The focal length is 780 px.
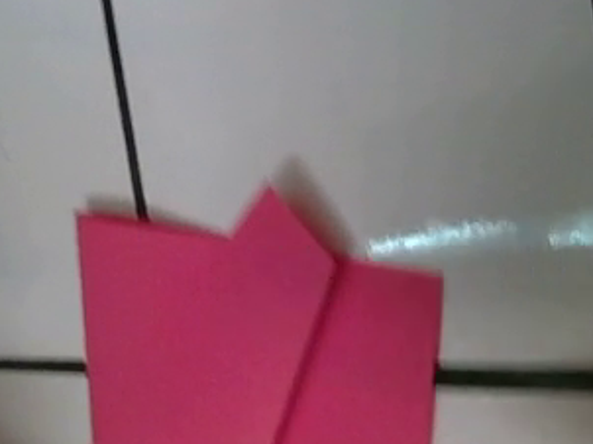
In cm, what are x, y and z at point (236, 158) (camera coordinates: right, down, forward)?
(-1.1, -1.1, 14.3)

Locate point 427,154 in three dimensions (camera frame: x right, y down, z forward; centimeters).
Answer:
(1.9, -1.0, 11.6)

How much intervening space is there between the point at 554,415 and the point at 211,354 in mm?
71

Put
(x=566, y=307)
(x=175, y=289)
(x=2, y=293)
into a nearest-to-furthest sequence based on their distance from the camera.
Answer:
(x=566, y=307) → (x=175, y=289) → (x=2, y=293)

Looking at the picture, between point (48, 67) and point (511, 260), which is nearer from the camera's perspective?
point (511, 260)

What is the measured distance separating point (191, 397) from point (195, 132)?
0.05 meters

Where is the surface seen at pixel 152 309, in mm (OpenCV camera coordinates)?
(-31, 19, 165)

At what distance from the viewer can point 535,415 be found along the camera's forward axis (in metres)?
0.11

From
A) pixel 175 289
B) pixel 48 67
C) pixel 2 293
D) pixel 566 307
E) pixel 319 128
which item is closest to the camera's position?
pixel 566 307

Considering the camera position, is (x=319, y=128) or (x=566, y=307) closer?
(x=566, y=307)

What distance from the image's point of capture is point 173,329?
0.525ft

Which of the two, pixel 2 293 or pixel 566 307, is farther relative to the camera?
pixel 2 293

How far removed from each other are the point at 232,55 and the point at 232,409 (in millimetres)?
67

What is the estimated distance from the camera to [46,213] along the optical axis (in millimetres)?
190

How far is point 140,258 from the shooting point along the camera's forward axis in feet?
0.54

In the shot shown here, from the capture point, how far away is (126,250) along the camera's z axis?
0.17 metres

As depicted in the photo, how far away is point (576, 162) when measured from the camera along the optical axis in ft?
0.33

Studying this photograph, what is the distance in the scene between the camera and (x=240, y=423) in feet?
0.49

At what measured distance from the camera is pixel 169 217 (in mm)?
157

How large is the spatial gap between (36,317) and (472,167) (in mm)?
132

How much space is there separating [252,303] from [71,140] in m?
0.07

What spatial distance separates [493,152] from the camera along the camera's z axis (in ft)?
0.35

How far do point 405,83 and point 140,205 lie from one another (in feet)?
0.23
